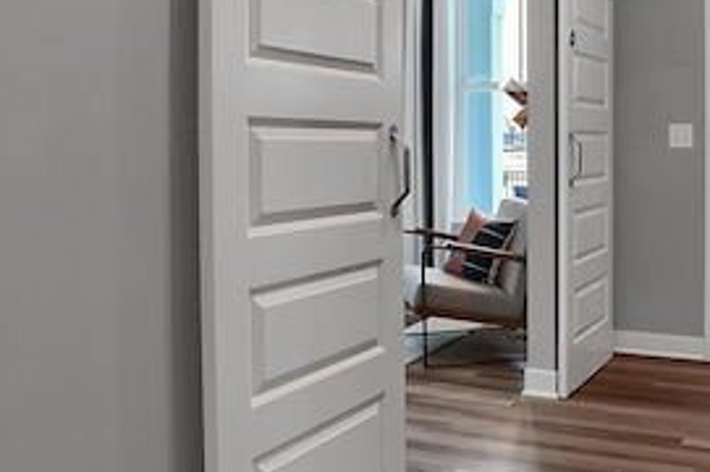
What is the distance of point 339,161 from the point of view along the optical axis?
2.14 meters

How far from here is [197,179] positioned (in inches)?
73.0

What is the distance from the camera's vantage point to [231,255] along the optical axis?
1830 millimetres

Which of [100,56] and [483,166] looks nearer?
[100,56]

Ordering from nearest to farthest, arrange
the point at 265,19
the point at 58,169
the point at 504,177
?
the point at 58,169 < the point at 265,19 < the point at 504,177

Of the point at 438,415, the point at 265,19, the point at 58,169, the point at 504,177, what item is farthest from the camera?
the point at 504,177

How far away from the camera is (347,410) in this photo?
7.38 ft

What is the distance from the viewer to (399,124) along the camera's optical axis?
2.40 m

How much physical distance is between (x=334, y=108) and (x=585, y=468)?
1701mm

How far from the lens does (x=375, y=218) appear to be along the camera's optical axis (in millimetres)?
2314

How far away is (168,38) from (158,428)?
2.50 feet

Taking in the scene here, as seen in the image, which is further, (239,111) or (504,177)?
(504,177)

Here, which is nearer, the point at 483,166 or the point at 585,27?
the point at 585,27

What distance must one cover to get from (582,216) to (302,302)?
2.31 m

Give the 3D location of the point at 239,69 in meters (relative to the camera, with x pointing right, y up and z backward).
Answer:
(-0.23, 0.34, -1.83)

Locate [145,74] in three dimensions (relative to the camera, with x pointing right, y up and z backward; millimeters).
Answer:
(-393, 312, -1727)

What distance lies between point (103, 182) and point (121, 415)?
435mm

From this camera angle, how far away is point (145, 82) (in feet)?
5.67

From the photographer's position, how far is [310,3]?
6.59 feet

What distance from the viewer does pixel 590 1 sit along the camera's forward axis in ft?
13.1

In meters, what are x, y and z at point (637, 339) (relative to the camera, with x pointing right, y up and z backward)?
(1.53, -0.56, -4.66)

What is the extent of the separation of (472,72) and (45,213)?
498 centimetres

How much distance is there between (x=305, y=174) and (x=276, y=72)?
0.24 metres
